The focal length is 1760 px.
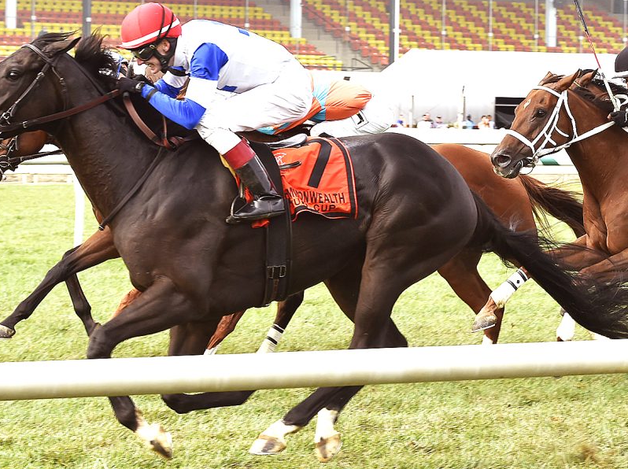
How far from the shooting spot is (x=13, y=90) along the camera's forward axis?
725cm

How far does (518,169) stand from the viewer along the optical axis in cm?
1039

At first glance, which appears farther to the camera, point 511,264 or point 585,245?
point 585,245

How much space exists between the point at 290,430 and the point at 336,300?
1622 millimetres

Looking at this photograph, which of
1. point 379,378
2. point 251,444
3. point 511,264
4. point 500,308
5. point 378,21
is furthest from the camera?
point 378,21

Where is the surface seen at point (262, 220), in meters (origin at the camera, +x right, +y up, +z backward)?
(-0.21, 0.06, -7.18)

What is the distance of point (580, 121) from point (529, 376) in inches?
255

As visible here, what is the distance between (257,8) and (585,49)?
9.91 m

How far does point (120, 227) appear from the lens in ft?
23.6

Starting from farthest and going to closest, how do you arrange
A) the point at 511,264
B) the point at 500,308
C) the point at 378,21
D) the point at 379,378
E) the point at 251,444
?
the point at 378,21 → the point at 500,308 → the point at 511,264 → the point at 251,444 → the point at 379,378

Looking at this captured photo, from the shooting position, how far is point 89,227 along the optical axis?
906 inches

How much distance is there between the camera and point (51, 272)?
9704 millimetres

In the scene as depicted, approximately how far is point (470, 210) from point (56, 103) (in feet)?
6.23

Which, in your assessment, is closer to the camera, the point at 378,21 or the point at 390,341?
the point at 390,341

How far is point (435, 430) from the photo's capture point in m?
7.56

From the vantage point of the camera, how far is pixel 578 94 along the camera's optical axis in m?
10.5

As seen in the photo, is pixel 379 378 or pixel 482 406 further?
pixel 482 406

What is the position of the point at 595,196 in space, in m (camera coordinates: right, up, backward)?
(1.67, 0.23, -10.50)

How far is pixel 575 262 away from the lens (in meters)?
9.75

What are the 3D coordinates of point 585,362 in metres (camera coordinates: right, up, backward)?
(0.63, -0.30, -4.10)

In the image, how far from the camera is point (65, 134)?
295 inches

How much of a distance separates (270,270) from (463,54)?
4218 centimetres

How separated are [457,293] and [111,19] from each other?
38536mm
